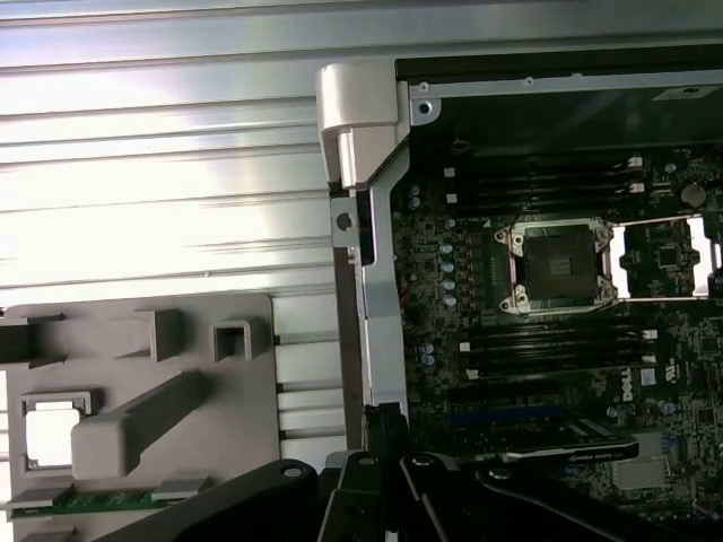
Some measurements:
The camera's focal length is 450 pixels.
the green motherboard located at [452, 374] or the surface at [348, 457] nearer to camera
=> The surface at [348, 457].
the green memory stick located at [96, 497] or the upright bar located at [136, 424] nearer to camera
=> The upright bar.
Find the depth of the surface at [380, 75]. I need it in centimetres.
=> About 20.5 cm.
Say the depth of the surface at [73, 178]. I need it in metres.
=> About 0.369 m.
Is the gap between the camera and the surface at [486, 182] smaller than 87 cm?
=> Yep.
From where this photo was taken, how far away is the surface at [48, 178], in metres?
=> About 0.369 m.
